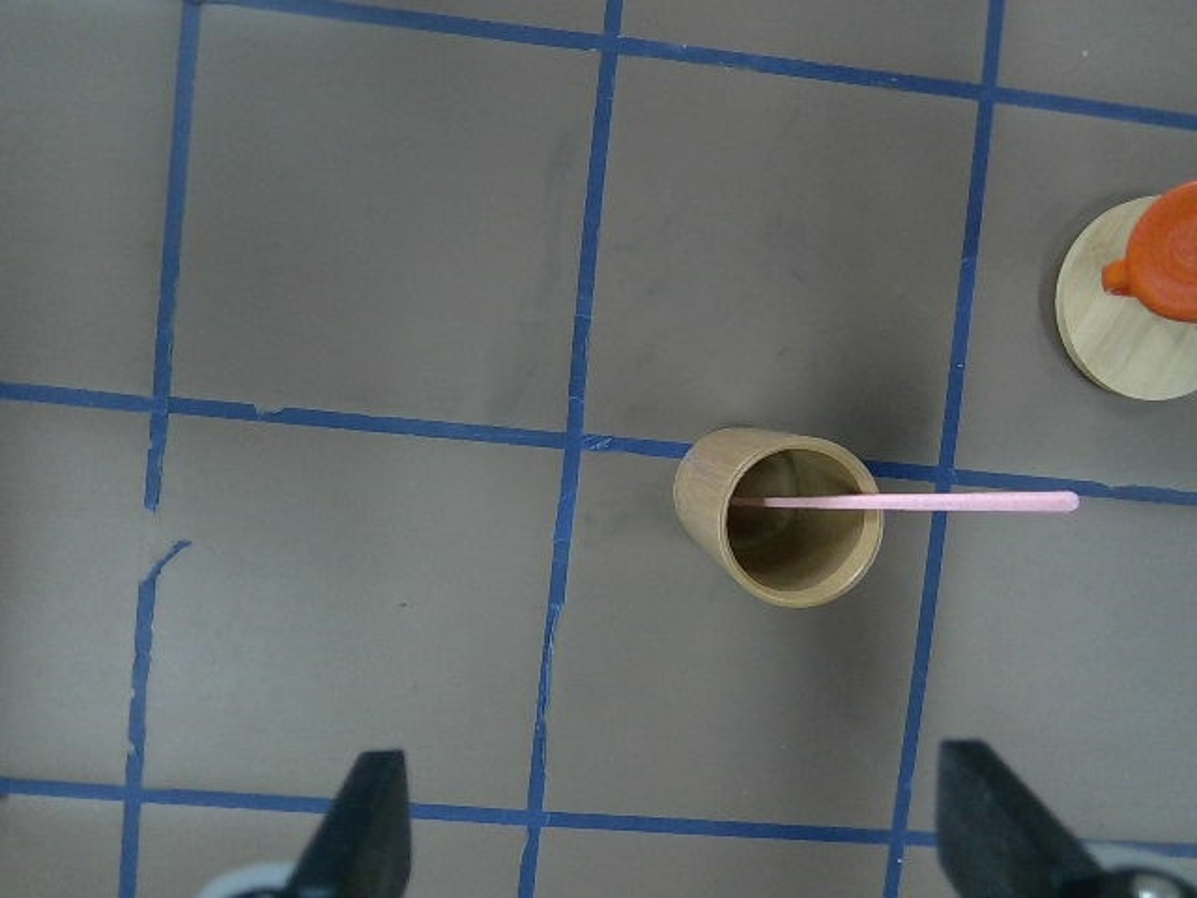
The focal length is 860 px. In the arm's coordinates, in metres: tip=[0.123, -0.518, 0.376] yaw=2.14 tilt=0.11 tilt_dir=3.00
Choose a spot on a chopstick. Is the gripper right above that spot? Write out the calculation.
Chopstick: pixel (936, 504)
Spot straight below the gripper: (581, 537)
Gap right in the image ≈ 0.150 m
Gap up in the image ≈ 0.030 m
Image right, in the arm's axes = (cos(yaw), sin(yaw)) = (cos(2.14), sin(2.14)) = (-0.539, 0.842)
Image up, in the arm's axes = (-sin(yaw), cos(yaw)) = (-0.842, -0.539)
Move = gap right × image right + gap up × image up = 0.150 × (-0.539, 0.842) + 0.030 × (-0.842, -0.539) = (-0.106, 0.110) m
Target = tip + move = (0.123, -0.518) + (-0.106, 0.110) = (0.017, -0.408) m
Length of the move = √((-0.106)² + 0.110²) = 0.153 m
Lined up (within 0.02 m)? 0.153 ≥ 0.02, so no
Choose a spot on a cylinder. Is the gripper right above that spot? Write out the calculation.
Cylinder: pixel (778, 521)
Spot straight below the gripper: (581, 537)
Gap right in the image ≈ 0.121 m
Gap up in the image ≈ 0.009 m
Image right, in the arm's axes = (cos(yaw), sin(yaw)) = (cos(2.14), sin(2.14)) = (-0.539, 0.842)
Image up, in the arm's axes = (-sin(yaw), cos(yaw)) = (-0.842, -0.539)
Move = gap right × image right + gap up × image up = 0.121 × (-0.539, 0.842) + 0.009 × (-0.842, -0.539) = (-0.073, 0.097) m
Target = tip + move = (0.123, -0.518) + (-0.073, 0.097) = (0.050, -0.421) m
Length of the move = √((-0.073)² + 0.097²) = 0.121 m
Lined up (within 0.02 m)? 0.121 ≥ 0.02, so no
